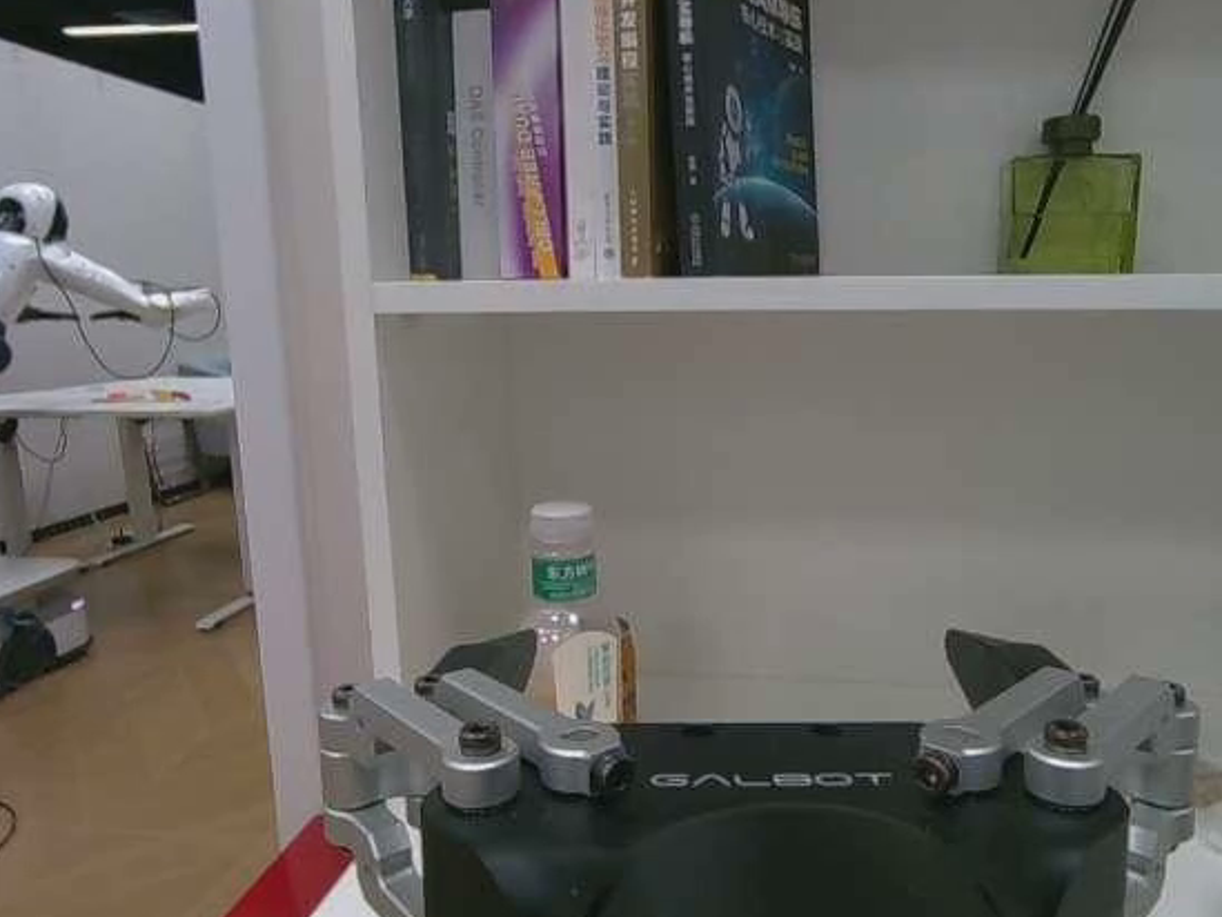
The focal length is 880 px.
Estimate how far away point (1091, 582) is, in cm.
72.6
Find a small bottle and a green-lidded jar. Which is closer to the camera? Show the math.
Small bottle: at (584, 673), depth: about 54.8 cm
Green-lidded jar: at (1073, 199), depth: about 64.0 cm
Depths: 54.8 < 64.0
Closer to the camera: small bottle
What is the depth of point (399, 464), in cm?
54.0
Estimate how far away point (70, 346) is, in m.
4.127
